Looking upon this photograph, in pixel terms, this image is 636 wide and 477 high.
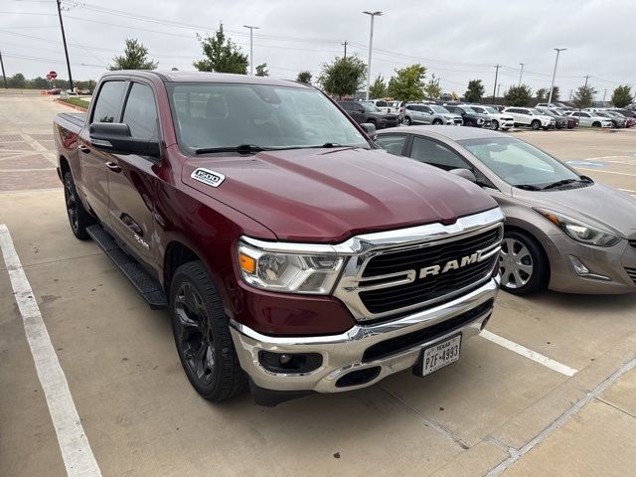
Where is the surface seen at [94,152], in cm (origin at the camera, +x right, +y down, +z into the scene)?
(-203, -78, 430)

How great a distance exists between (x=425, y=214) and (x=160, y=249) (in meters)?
1.72

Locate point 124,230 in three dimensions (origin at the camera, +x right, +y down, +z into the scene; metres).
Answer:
(-1.56, -0.07, 3.81)

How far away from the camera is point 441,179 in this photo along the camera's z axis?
292 centimetres

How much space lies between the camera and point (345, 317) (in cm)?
222

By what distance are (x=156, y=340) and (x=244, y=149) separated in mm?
1605

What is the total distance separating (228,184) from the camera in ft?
8.52

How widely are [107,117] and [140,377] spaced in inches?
99.6

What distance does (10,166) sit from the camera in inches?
424

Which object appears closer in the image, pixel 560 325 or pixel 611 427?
pixel 611 427

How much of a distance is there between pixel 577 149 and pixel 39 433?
74.0 ft

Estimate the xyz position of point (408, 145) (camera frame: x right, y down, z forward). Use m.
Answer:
(1.08, -1.10, 5.60)

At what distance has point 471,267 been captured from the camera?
2.72 m

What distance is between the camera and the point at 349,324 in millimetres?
2232

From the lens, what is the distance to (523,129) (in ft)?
120

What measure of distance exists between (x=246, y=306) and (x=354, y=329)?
0.52 metres

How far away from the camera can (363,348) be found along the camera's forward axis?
7.37 feet

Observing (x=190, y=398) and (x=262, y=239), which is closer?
(x=262, y=239)

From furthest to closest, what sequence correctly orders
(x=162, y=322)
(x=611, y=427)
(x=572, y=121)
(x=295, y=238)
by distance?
1. (x=572, y=121)
2. (x=162, y=322)
3. (x=611, y=427)
4. (x=295, y=238)

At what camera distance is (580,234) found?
4125 millimetres

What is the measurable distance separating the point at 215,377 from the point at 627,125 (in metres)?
52.4

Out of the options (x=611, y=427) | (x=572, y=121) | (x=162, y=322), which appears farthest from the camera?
(x=572, y=121)
